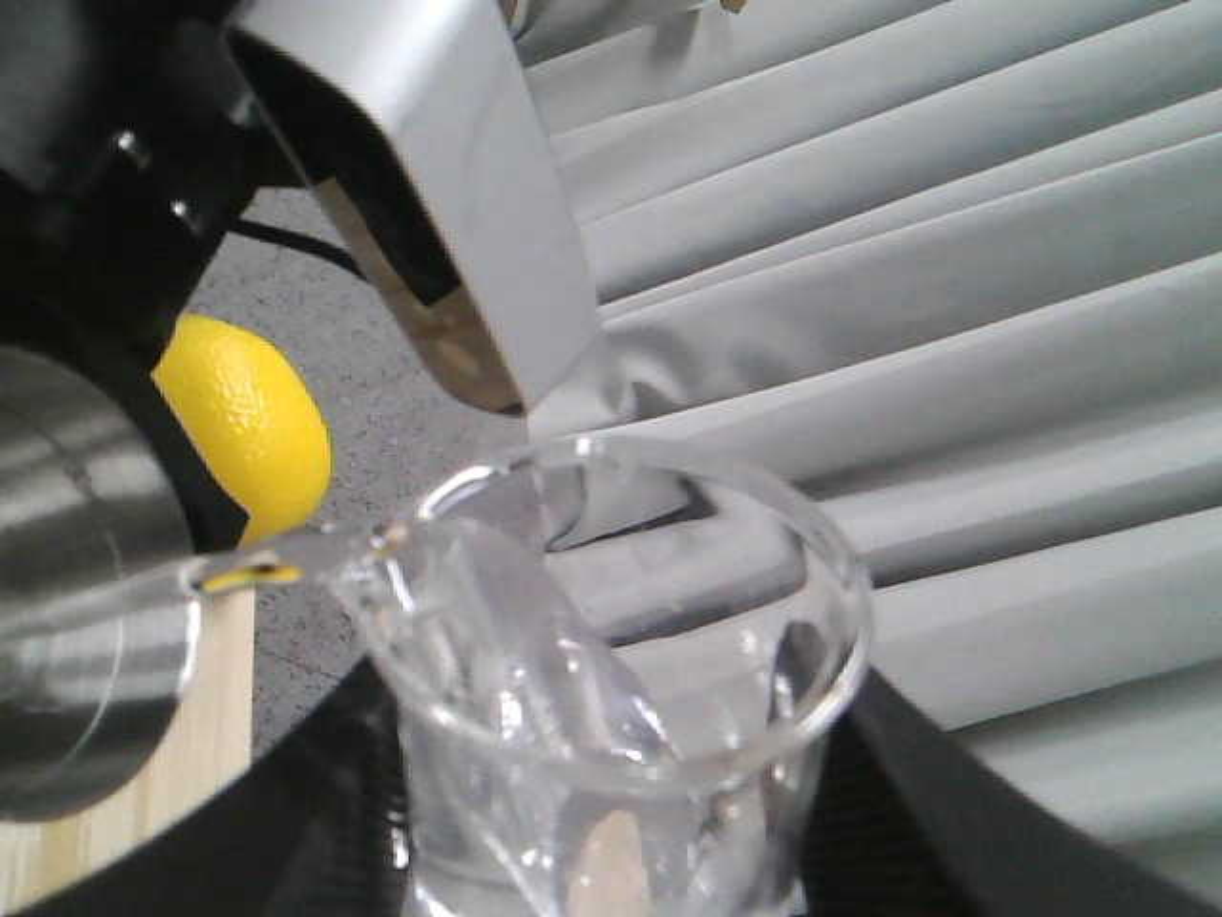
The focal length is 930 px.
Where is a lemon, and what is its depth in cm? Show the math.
Position in the image: (239, 400)
Edge pixels: (193, 315), (304, 520)
Size in pixels = √((304 − 193)² + (520 − 315)²) = 233 px
Actual size ≈ 7.8 cm
Depth = focal length × actual size ÷ size in pixels = 930 × 7.8 ÷ 233 = 31.1 cm
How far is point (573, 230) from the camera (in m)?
0.130
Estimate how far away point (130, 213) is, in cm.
12.2
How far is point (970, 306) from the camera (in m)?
0.709
